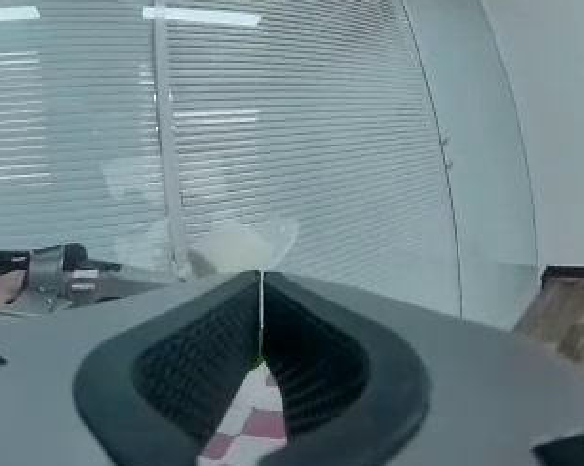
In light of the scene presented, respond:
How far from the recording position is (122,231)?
59.6cm

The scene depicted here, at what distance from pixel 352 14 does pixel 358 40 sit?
0.391ft

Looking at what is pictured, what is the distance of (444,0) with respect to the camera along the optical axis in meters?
1.14

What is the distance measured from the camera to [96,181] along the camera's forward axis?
21.82 inches

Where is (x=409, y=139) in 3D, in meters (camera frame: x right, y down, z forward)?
(0.451, -0.329, 1.006)

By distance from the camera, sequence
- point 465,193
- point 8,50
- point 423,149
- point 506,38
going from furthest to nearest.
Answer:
point 506,38, point 465,193, point 423,149, point 8,50

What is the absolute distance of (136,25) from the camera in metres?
0.53

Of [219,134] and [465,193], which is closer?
[219,134]

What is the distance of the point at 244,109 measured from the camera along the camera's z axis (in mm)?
700

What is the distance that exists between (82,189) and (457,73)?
1.60 metres

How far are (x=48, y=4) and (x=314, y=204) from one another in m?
0.91

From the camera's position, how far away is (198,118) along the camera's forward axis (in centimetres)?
64.5

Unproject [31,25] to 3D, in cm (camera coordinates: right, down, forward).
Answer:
(-63.8, -44.4, 40.4)

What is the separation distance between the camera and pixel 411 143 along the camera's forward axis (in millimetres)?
1011

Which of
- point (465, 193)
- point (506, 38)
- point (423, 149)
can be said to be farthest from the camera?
point (506, 38)

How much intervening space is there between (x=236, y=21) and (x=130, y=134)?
448 mm

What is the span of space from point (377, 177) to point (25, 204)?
0.98 metres

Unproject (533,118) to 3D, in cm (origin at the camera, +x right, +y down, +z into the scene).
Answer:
(165.3, -63.4, 152.7)

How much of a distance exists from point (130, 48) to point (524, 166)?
7.126 ft

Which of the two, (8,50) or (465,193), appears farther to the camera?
(465,193)

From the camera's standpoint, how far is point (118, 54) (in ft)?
1.72

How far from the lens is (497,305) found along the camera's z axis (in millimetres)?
1423

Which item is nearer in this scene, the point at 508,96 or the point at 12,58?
the point at 12,58
